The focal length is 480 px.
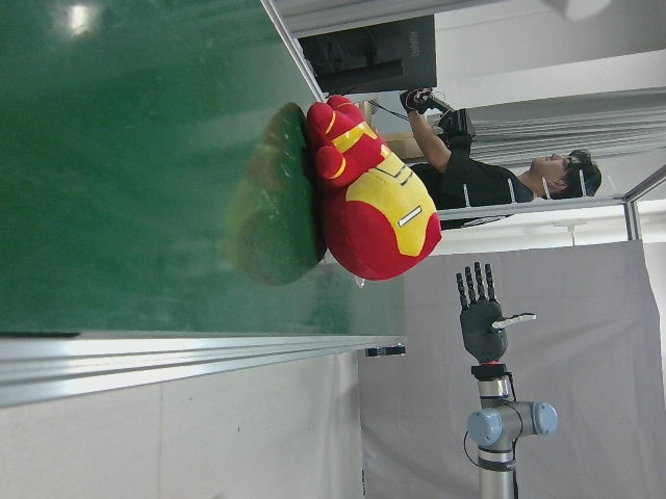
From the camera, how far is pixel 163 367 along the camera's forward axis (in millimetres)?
209

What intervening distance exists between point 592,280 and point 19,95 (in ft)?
5.670

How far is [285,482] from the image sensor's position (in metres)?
0.924

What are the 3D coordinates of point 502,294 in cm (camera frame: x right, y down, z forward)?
(57.7, 15.6, 165.5)

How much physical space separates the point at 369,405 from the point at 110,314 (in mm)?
1624

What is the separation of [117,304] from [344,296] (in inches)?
17.50

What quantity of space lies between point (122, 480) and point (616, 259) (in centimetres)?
159.3

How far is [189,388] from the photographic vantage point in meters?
0.614

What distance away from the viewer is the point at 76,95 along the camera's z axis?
0.165m

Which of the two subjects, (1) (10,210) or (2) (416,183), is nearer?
(1) (10,210)

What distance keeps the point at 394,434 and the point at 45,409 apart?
143.6 cm

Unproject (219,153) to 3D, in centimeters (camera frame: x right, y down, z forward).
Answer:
(-6.7, -5.6, 27.8)

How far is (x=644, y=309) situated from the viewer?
4.996ft

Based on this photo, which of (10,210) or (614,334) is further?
(614,334)

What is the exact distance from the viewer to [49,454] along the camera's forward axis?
39.1 centimetres

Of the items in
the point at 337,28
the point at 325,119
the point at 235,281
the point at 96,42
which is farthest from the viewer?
the point at 337,28

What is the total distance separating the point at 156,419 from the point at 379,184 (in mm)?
360

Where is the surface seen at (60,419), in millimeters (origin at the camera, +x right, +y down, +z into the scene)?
(-232, 144, 406)

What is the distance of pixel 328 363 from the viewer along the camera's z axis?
1303mm

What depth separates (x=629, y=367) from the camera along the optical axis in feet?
4.921

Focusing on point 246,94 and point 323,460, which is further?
point 323,460

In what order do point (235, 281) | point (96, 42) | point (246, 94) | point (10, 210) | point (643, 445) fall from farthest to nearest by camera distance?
point (643, 445) → point (246, 94) → point (235, 281) → point (96, 42) → point (10, 210)

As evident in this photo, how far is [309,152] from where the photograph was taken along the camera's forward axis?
0.486 m
